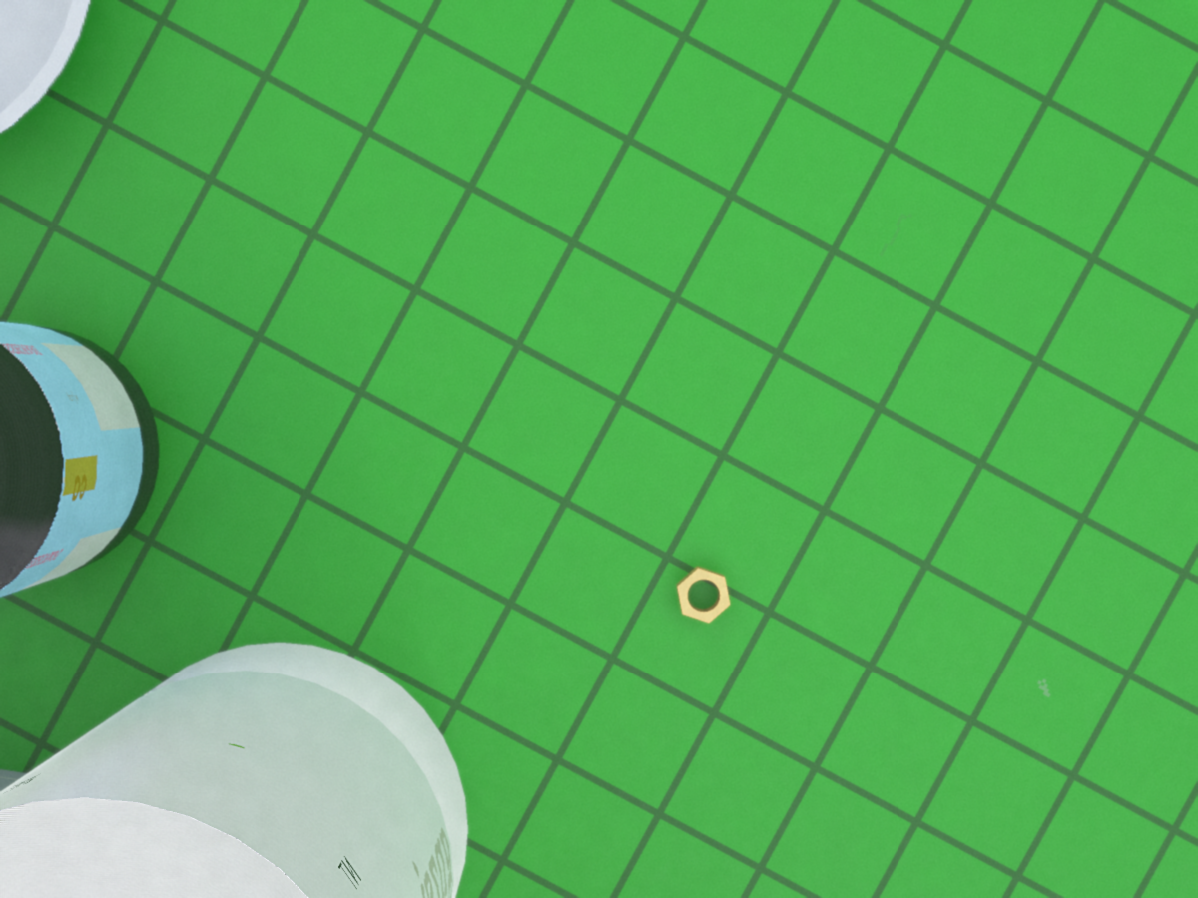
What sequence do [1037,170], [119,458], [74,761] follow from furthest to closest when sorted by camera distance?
[1037,170], [119,458], [74,761]

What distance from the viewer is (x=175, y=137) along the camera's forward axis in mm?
392

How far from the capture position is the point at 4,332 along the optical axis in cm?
33.6

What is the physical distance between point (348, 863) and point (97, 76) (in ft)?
0.625

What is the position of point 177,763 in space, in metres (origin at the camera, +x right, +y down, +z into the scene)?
(-0.058, 0.043, 0.270)

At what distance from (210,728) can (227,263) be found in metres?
0.125

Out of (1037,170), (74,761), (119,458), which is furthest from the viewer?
(1037,170)

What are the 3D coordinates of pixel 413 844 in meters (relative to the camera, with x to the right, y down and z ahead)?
(-0.030, 0.064, 0.316)

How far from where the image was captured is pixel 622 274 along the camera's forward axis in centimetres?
39.3

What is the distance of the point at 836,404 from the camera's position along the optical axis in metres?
0.394

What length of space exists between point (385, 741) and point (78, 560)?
0.070m

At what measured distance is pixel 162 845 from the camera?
0.230 m

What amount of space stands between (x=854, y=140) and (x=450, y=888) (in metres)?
0.166

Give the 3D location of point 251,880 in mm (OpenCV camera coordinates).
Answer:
(-42, 52, 235)

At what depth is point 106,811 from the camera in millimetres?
239

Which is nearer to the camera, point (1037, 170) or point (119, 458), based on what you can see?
point (119, 458)

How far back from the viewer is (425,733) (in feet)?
1.250

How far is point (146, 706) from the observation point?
1.065 ft

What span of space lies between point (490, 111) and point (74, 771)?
0.176 metres

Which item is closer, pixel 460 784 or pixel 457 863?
pixel 457 863

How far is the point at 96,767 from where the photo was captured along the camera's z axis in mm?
266

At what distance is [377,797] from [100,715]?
107 millimetres
